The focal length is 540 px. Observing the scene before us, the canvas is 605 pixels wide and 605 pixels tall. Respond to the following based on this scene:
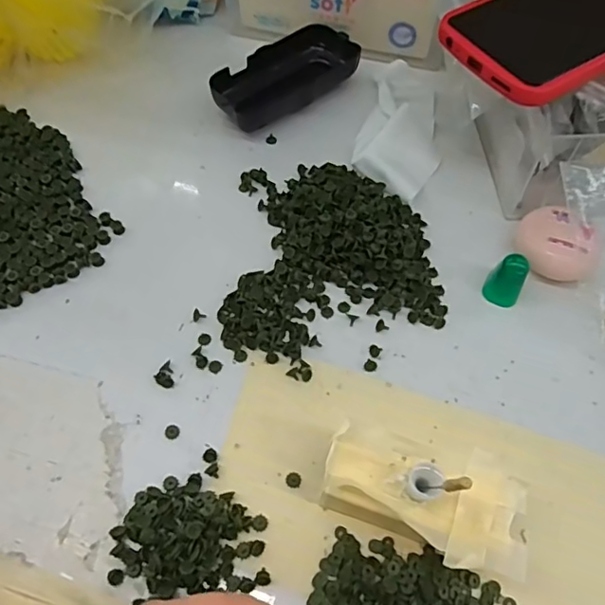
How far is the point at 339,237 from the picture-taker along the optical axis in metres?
0.322

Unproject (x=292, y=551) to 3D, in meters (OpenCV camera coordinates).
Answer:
(-0.005, 0.115, 0.249)

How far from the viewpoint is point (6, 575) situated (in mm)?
241

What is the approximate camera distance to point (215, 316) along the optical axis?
1.015ft

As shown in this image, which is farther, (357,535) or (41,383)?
(41,383)

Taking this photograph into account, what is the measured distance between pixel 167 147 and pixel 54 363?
173 mm

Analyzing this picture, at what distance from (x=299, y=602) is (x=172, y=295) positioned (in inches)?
6.82

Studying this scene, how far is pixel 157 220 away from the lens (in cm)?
34.4

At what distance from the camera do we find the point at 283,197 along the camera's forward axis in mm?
350

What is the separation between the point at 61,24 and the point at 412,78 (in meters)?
0.253

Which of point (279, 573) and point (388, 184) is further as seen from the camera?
point (388, 184)

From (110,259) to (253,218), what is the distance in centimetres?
9.1

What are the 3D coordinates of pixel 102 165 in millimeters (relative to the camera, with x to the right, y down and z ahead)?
(-135, -93, 367)

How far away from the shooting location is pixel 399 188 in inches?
13.78

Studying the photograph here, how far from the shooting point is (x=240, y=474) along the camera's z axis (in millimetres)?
265

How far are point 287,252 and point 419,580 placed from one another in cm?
18.5

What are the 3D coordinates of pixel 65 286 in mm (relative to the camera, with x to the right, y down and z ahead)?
(-139, -9, 317)

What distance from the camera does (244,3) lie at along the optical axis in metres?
0.416

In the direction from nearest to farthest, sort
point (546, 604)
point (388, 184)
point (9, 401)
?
point (546, 604) < point (9, 401) < point (388, 184)

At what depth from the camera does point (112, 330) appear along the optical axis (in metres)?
0.304

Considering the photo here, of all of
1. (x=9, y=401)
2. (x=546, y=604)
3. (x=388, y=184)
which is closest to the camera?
(x=546, y=604)

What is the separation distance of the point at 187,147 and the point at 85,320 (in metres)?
0.146
